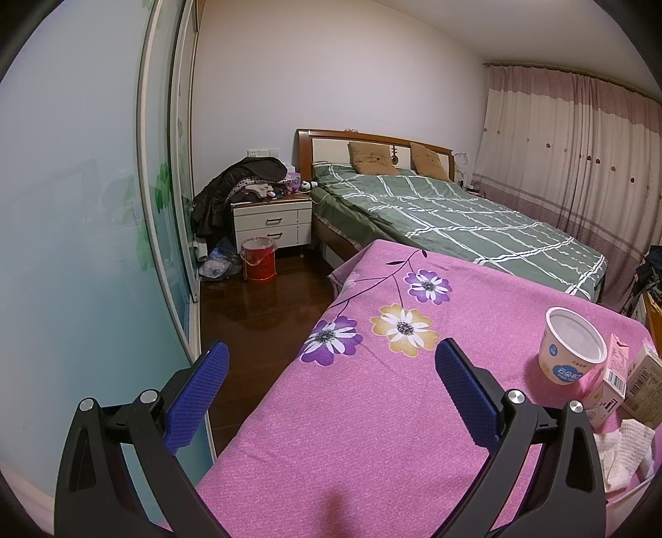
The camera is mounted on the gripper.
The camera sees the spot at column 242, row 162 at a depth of 1615 mm.
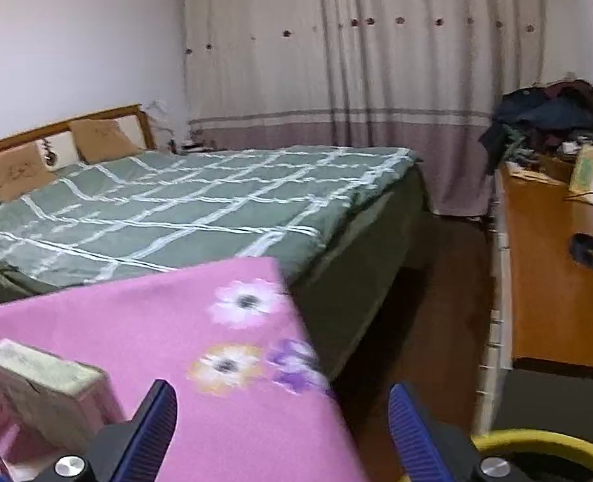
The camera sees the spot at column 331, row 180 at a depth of 1543 mm.
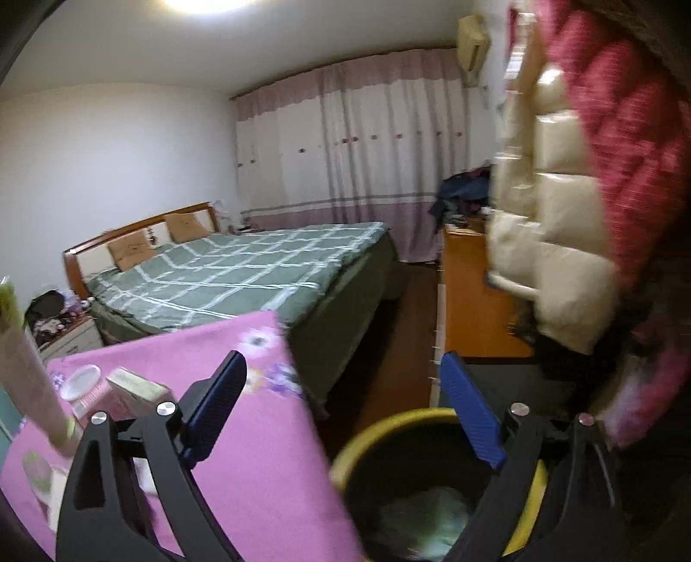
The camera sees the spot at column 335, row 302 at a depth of 1112 mm.
